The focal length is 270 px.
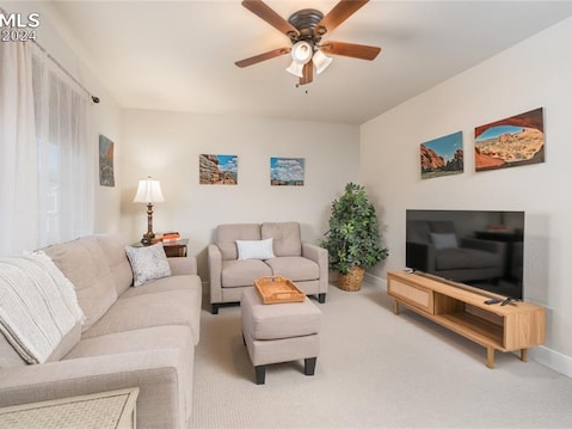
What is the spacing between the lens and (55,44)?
1.88 meters

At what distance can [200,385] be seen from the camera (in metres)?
1.71

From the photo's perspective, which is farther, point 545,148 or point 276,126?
point 276,126

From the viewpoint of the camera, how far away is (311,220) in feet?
13.8

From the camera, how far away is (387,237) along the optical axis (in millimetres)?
3777

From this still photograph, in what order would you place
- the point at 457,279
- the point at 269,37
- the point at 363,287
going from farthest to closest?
the point at 363,287, the point at 457,279, the point at 269,37

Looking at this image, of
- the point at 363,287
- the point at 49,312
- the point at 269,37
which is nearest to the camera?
the point at 49,312

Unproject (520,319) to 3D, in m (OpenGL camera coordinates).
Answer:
(1.59, -0.72, -1.94)

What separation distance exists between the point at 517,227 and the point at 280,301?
5.97ft

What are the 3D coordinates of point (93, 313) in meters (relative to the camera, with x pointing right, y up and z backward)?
(-1.14, -0.58, -1.53)

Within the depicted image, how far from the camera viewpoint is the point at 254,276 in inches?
119

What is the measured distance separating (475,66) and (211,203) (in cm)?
328

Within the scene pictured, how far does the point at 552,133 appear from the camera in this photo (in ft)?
6.77

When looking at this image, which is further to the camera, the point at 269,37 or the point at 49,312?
the point at 269,37

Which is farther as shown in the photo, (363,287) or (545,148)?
(363,287)

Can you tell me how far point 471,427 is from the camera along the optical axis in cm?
147

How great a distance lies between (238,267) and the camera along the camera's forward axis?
3052 mm

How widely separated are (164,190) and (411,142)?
3.25 m

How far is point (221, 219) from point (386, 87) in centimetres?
262

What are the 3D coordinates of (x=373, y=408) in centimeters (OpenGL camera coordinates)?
(49, -111, -158)

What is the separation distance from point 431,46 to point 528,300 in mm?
2143

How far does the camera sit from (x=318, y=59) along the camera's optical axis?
6.32 feet

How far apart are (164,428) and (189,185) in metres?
3.17
